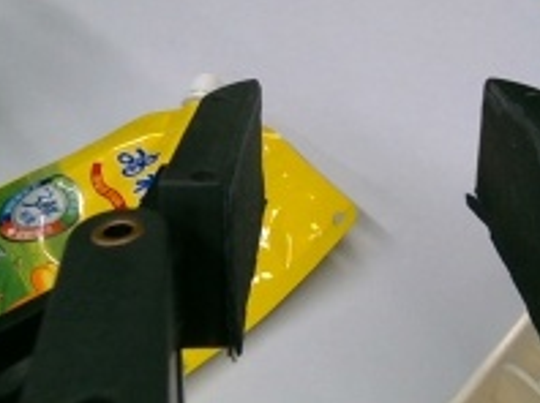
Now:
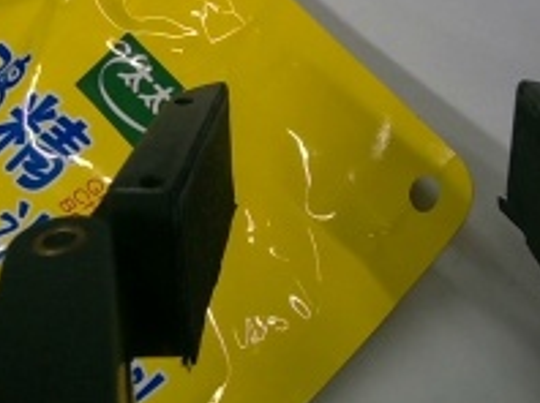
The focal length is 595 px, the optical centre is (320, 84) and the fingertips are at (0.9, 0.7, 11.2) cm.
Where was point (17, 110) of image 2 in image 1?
[150, 174]
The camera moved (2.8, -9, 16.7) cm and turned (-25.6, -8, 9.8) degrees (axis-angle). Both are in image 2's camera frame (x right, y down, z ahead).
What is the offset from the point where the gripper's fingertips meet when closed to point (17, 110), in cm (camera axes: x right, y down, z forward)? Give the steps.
Same point in image 1: (150, 174)
Lens distortion: small
With the camera's turn undone = (150, 174) rotated by (25.6, 8, -9.8) degrees = (229, -75)
Disparity in x = 229 - 17 = 212 px
Pixels from centre = 229 - 320 = -91 px
Depth = (focal length × move right - pixels from centre × move ahead) / disparity = (595 × 2.8 - (-91) × 16.7) / 212 = (1666 - (-1519.7)) / 212 = 3185.7 / 212 = 15.0 cm
Right of the camera = (x - centre x) × depth / focal length = (17 - 320) × 15.0 / 595 = -7.6 cm
Down from the camera = (y - centre y) × depth / focal length = (110 - 84) × 15.0 / 595 = 0.7 cm
Offset = (right, down, depth) - fingertips = (-7.6, 0.7, 15.0) - (0.9, 0.7, 11.2) = (-8.5, 0.0, 3.8) cm
Would closing now pinch that exact spot? no
